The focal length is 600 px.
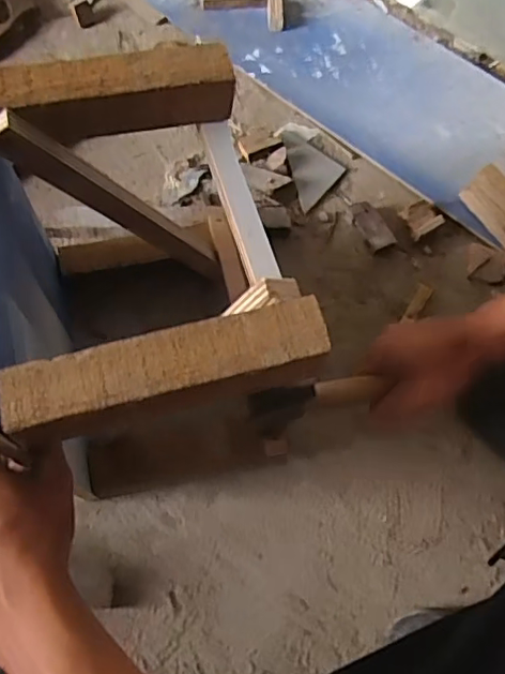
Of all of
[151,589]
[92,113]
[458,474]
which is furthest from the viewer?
[458,474]

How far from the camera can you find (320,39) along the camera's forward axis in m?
0.842

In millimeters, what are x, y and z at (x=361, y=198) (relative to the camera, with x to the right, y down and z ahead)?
(136, -174, 763)

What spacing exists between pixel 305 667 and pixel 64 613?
1.089 feet

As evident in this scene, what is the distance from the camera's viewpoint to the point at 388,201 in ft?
2.495

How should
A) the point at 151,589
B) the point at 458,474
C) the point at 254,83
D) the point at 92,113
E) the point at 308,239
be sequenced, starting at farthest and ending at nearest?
the point at 254,83
the point at 308,239
the point at 458,474
the point at 151,589
the point at 92,113

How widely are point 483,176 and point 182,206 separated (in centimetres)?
35.0

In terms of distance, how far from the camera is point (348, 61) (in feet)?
2.721

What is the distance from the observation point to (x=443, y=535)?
0.609 metres

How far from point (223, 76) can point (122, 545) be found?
1.442ft

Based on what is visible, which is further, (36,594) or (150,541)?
(150,541)

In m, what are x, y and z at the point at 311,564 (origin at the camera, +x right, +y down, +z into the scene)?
(0.058, 0.223, 0.592)

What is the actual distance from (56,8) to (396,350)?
28.36 inches

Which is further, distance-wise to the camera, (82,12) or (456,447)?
(82,12)

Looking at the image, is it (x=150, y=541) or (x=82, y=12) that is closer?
(x=150, y=541)

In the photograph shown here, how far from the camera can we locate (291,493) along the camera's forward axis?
2.024 feet

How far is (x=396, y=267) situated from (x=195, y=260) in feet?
0.825

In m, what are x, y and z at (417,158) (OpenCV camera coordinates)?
(0.210, -0.229, 0.779)

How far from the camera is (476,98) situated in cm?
80.0

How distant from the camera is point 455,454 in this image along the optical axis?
2.118 ft

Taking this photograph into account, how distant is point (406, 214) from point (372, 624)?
44.9 cm

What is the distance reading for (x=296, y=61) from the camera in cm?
83.2

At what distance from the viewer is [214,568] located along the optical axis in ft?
1.921
